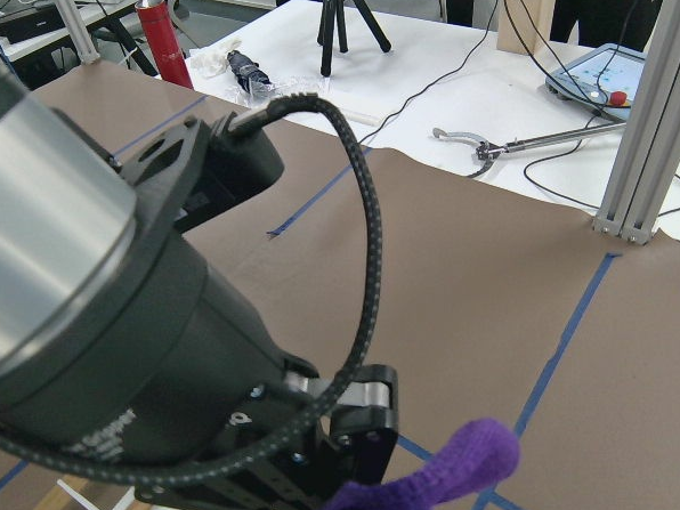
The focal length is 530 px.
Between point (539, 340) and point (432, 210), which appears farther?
point (432, 210)

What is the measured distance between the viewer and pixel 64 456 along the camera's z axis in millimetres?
158

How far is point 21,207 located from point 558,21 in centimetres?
158.0

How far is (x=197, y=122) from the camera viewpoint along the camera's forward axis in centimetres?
21.4

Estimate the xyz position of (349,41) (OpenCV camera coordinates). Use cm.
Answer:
(2.6, -56.8, 140.6)

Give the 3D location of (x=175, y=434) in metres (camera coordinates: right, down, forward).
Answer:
(-0.053, 0.058, 0.171)

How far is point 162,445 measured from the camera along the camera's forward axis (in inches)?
6.69

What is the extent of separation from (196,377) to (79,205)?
0.063 m

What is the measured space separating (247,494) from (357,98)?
3.546 feet

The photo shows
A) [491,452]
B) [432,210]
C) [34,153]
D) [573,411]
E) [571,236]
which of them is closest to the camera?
[34,153]

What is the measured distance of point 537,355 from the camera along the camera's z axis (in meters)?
0.568

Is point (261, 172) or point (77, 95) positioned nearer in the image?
point (261, 172)

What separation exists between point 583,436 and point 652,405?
79 mm

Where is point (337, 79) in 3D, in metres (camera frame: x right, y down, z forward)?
(-0.007, -0.423, 1.269)

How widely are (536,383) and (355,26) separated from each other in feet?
3.964

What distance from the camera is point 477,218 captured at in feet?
2.389

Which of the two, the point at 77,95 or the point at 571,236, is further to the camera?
the point at 77,95

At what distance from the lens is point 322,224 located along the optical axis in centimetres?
76.0

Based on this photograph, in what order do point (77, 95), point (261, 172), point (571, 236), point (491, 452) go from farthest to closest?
point (77, 95)
point (571, 236)
point (261, 172)
point (491, 452)

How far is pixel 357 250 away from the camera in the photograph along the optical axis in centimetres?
71.5

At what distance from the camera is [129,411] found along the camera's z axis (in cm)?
15.9

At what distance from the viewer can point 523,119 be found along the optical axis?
1064 mm

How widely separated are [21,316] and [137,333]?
1.18 inches
